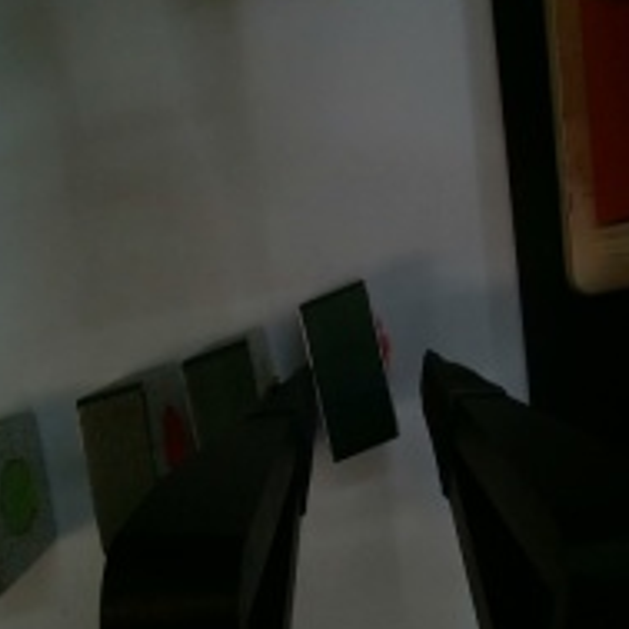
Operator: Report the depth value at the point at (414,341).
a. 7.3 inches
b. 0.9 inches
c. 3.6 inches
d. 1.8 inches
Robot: a
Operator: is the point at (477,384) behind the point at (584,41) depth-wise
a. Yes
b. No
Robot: b
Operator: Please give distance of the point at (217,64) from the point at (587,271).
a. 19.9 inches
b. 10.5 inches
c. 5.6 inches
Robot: c
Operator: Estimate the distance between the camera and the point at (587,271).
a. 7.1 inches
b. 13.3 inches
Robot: a
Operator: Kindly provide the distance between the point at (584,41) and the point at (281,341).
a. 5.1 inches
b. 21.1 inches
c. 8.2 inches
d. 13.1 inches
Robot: a
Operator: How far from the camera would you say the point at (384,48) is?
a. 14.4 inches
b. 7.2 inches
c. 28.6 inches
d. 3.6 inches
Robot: b
